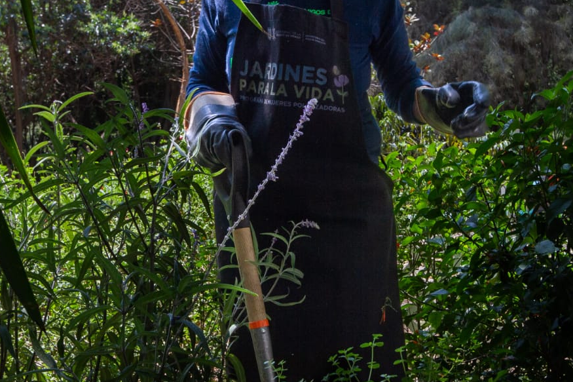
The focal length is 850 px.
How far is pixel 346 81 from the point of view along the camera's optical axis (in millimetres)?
2003

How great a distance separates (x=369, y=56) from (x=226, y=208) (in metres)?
0.62

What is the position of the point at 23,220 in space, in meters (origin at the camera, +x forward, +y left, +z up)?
(1.67, 0.51, -0.06)

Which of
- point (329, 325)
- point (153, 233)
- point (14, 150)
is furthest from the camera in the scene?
point (329, 325)

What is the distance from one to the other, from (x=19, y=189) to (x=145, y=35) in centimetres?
1363

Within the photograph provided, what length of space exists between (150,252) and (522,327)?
3.42 ft

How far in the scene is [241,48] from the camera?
200 cm

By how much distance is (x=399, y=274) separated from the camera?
2.66 m

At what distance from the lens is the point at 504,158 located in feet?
6.75

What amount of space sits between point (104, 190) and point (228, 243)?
0.96 feet

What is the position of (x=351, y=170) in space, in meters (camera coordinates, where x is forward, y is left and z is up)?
(1.99, -0.15, 0.05)

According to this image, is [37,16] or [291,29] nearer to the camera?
[291,29]

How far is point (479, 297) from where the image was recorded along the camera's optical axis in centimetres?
209

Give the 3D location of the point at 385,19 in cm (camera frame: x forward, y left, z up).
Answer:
(212, -25, 43)

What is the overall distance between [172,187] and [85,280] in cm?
24

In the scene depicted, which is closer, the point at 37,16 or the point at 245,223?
the point at 245,223

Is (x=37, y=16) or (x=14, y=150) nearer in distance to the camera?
(x=14, y=150)

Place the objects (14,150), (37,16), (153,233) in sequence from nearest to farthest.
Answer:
(14,150) → (153,233) → (37,16)

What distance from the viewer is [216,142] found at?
1.71 metres

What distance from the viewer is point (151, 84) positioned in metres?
20.9

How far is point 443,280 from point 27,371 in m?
1.25

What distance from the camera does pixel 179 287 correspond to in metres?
1.40

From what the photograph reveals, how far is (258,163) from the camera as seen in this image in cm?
194
